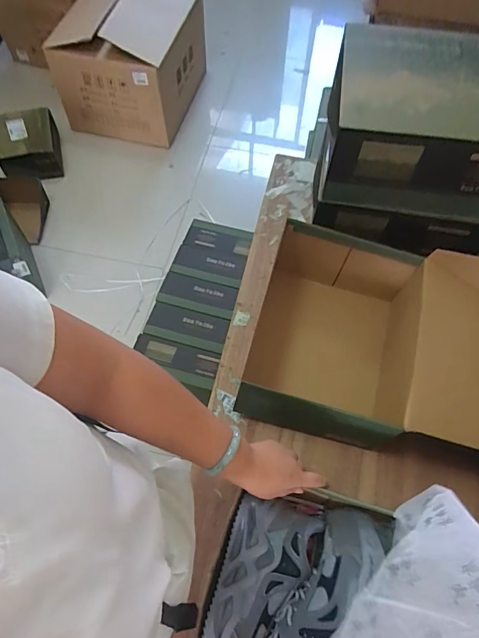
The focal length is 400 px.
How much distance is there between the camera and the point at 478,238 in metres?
0.800

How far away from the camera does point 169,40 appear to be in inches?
87.83

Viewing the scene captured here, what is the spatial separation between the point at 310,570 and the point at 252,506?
0.382 feet

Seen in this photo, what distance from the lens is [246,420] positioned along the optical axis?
0.688m

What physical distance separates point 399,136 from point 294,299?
0.294 meters

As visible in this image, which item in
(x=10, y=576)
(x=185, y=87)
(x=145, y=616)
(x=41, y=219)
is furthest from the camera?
(x=185, y=87)

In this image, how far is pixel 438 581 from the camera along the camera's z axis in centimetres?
29.0

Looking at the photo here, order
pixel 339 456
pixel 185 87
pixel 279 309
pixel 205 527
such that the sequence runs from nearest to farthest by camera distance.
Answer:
pixel 205 527
pixel 339 456
pixel 279 309
pixel 185 87

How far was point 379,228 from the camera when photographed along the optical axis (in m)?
0.819

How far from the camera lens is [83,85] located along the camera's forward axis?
2.146 m

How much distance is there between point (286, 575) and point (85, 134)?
8.110 feet

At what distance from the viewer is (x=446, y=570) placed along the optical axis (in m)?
0.294

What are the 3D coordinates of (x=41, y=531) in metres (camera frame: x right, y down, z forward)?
(-0.103, 0.110, 0.182)

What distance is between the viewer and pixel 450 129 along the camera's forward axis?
69.7 cm

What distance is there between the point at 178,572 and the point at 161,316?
1092 millimetres

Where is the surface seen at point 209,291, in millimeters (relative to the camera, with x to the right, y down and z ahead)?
(-108, -66, 1465)

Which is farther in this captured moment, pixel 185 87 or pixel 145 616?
pixel 185 87

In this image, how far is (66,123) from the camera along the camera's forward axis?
7.939 ft

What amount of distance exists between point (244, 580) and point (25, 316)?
407 millimetres

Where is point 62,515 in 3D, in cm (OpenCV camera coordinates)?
(-9.8, 10.9, 19.8)

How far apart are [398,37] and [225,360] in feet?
1.989

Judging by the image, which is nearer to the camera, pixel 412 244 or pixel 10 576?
pixel 10 576

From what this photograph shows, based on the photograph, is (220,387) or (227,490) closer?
(227,490)
